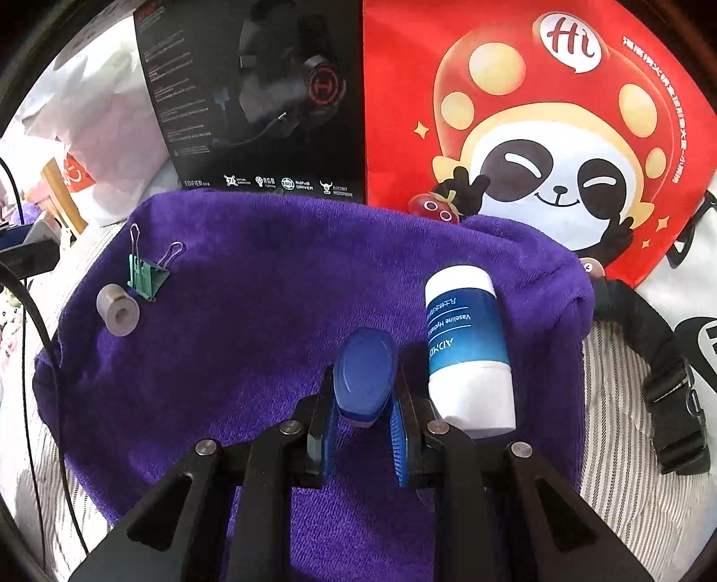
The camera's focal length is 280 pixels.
Query: For someone being photographed and looking back at this camera, is the binder clip on their right or left?
Result: Right
Query: Is the binder clip less or more of a hazard to an arm working on the right side of the view than to one on the left?
Result: Less
Query: With view-space z negative in front of the camera, would the blue cap at pixel (367, 362) or the binder clip have a z of greater magnitude? Answer the blue cap at pixel (367, 362) or the binder clip.
Result: The binder clip
